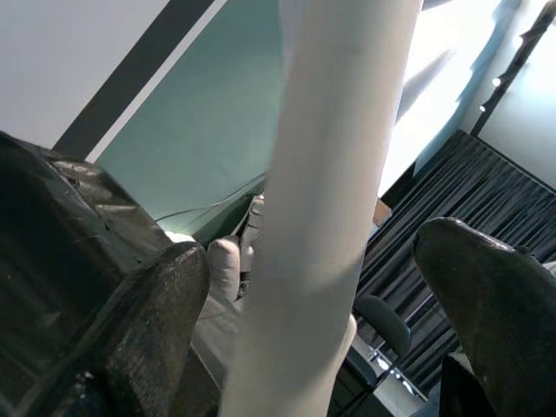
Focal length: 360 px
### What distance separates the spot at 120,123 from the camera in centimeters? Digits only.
69.1

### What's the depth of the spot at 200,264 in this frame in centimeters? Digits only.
9.6

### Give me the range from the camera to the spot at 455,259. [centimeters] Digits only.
8.2

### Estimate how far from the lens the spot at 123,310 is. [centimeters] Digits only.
6.4

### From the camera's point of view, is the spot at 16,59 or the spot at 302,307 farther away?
spot at 16,59

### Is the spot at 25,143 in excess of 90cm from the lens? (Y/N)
N

